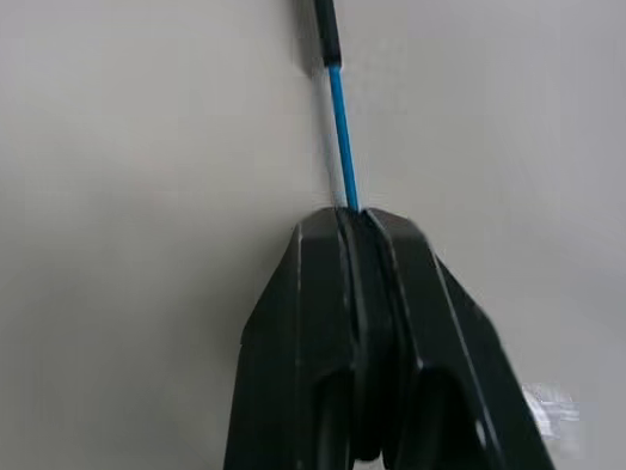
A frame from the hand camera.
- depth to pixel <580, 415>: 10.4 cm
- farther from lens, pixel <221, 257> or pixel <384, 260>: pixel <221, 257>
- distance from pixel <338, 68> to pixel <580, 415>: 9.6 cm
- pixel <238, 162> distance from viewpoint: 10.6 cm
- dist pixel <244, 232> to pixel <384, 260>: 4.2 cm
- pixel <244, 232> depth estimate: 10.4 cm
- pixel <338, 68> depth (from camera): 10.2 cm
